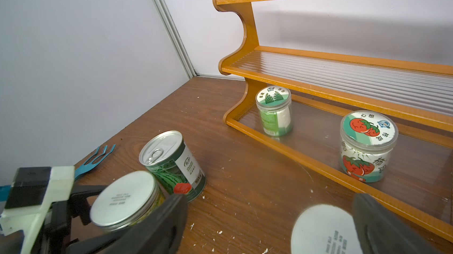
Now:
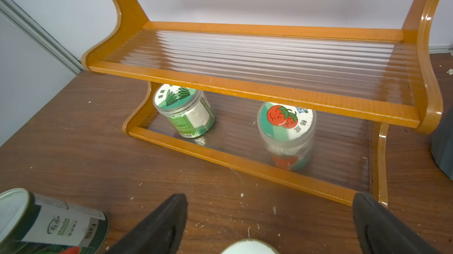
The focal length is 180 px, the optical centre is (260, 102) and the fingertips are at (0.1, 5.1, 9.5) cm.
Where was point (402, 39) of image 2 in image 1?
out of view
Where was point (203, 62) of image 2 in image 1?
[302, 75]
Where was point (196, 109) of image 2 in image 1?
[284, 112]
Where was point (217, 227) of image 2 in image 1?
[288, 209]
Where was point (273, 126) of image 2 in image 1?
[355, 132]
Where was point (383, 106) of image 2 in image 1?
out of view
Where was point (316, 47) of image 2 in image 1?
[404, 76]
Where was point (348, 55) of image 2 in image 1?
[438, 85]
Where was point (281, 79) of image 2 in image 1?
[371, 94]
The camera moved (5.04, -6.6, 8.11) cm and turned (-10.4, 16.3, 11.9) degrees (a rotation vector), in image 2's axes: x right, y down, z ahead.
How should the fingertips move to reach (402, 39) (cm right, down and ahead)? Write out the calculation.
Same point in image 1: out of view, so can't triangulate
Depth by eye ≈ 23.5 cm
Right of the camera ≈ 18.4 cm
Down from the camera ≈ -7.7 cm
From the fingertips = (right, down, depth) - fingertips = (18.4, -7.7, 23.5) - (0.1, 5.1, 9.5) = (18.3, -12.8, 14.0) cm
Is that point where the fingertips would close? no
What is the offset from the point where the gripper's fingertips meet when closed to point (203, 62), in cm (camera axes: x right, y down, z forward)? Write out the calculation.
Same point in image 1: (302, 75)
Lens distortion: small
With the camera's turn undone = (302, 75) rotated by (10.4, -16.3, -11.9) degrees = (241, 38)
Disparity in x = 241 - 203 = 38 px
Pixels from centre = 241 - 260 = -19 px
Depth = (focal length · move right - pixels from centre · move ahead) / disparity = (180 · 5.04 - (-19) · 8.11) / 38 = (907.2 - (-154.09)) / 38 = 1061.29 / 38 = 27.9 cm
Right of the camera ≈ -8.9 cm
Down from the camera ≈ -5.8 cm
From the fingertips = (right, down, depth) - fingertips = (-8.9, -5.8, 27.9) - (0.1, 5.1, 9.5) = (-9.0, -10.9, 18.4) cm
Is that point where the fingertips would close? no
